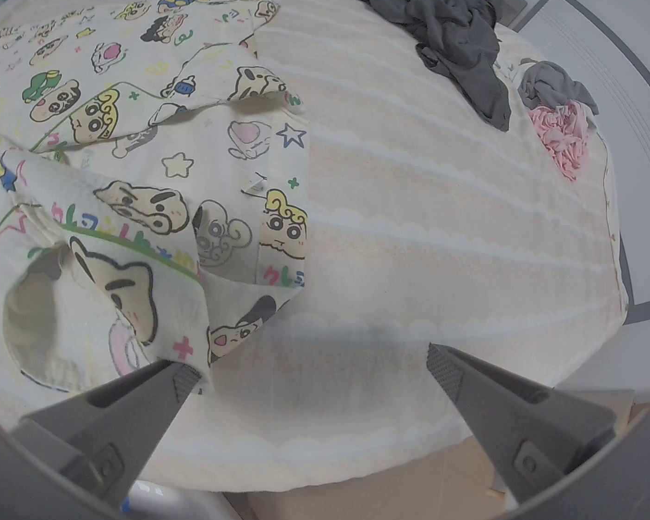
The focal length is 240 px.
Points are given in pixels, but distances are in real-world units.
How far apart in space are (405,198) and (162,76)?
0.237 metres

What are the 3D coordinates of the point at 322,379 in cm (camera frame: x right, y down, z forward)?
(-0.1, 7.4, 14.1)

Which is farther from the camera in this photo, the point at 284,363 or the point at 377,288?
the point at 377,288

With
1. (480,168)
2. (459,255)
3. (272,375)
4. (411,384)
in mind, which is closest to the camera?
(272,375)

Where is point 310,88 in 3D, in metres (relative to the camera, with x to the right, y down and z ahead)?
(-0.012, -0.160, 0.191)

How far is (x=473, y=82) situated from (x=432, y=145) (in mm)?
180

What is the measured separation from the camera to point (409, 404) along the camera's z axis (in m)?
0.158

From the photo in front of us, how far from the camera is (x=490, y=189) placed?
0.814ft

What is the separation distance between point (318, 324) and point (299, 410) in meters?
0.054

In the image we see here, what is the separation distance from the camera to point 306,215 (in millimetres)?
160

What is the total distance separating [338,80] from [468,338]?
10.88 inches

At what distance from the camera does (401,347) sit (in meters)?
0.163

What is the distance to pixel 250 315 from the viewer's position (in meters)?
0.120

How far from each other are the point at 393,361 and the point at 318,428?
0.066m

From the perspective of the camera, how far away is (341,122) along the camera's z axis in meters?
0.193

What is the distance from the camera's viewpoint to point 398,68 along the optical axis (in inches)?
9.98

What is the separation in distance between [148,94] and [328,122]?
6.04 inches

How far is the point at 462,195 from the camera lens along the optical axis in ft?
0.740

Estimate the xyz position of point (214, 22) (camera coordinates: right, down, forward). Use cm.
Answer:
(-10.1, -21.6, 14.2)

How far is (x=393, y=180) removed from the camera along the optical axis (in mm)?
197

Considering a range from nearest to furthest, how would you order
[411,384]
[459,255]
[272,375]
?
[272,375], [411,384], [459,255]

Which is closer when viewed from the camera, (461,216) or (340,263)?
(340,263)

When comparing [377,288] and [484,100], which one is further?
[484,100]
